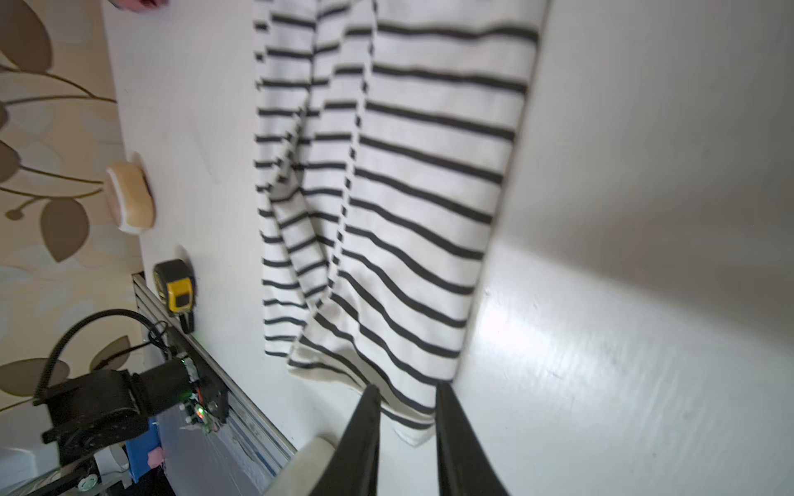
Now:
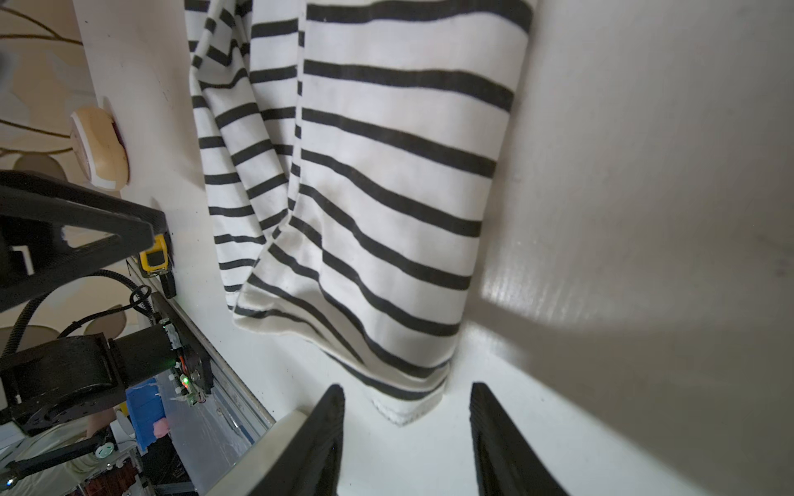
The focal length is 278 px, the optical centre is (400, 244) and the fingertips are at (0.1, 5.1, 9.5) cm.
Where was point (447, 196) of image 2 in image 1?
[446, 306]
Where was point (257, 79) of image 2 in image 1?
[308, 193]
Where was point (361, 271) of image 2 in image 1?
[388, 342]
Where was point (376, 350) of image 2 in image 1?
[398, 395]
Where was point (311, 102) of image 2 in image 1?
[352, 222]
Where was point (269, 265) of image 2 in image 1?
[315, 329]
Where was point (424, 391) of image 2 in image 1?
[430, 423]
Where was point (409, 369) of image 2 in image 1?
[420, 409]
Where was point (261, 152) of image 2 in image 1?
[308, 244]
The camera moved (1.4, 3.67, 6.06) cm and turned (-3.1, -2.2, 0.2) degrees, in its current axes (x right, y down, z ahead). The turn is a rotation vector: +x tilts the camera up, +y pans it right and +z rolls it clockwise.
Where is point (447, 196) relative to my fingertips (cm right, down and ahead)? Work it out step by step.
In image 1: (446, 306)
Lens distortion: small, but non-square pixels can throw off triangulation
Depth ≈ 8.9 cm
Right of the camera = (x - centre x) · depth / focal length = (447 - 400) · 8.9 / 278 = 1.5 cm
Down from the camera = (y - centre y) · depth / focal length = (196 - 244) · 8.9 / 278 = -1.5 cm
Offset = (right, down, depth) - fingertips = (1.5, -1.5, 8.9) - (0.1, 5.1, 9.5) = (1.4, -6.6, -0.6) cm
Between the fingers? no
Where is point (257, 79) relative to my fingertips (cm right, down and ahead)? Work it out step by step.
In image 1: (308, 193)
Lens distortion: small
Without the rotation = (308, 193) rotated by (3.1, 2.2, -0.2) degrees = (319, 178)
Shift in y = 178 - 79 = 99 px
Pixels from centre = 178 - 244 = -66 px
Depth = (focal length · move down - pixels from centre · move ahead) / shift = (278 · 3.67 - (-66) · 6.06) / 99 = (1020.26 - (-399.96)) / 99 = 1420.22 / 99 = 14.3 cm
Right of the camera ≈ -7.4 cm
Down from the camera ≈ -7.9 cm
Offset = (right, down, depth) - fingertips = (-7.4, -7.9, 14.3) - (0.1, 5.1, 9.5) = (-7.5, -13.0, 4.8) cm
Between the fingers? no
